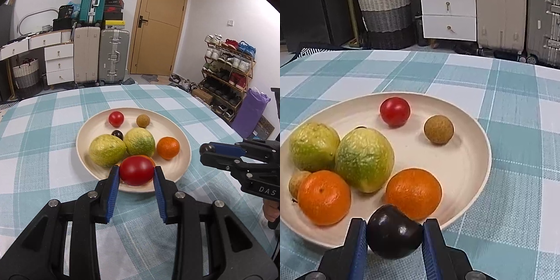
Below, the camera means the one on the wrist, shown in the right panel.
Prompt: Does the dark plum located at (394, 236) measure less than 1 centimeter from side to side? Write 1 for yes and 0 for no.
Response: 0

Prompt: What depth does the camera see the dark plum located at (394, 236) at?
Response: 12 centimeters

